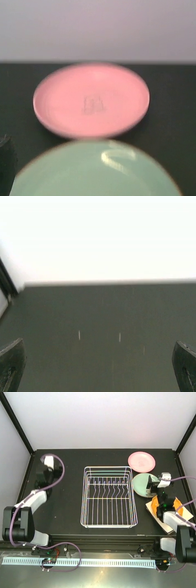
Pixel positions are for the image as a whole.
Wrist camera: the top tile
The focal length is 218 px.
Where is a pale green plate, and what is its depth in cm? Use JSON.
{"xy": [97, 176], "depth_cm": 26.7}
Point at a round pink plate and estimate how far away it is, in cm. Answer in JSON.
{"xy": [91, 100], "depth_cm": 39.9}
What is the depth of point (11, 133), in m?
0.334
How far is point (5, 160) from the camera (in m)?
0.086
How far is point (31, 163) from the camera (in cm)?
29.1
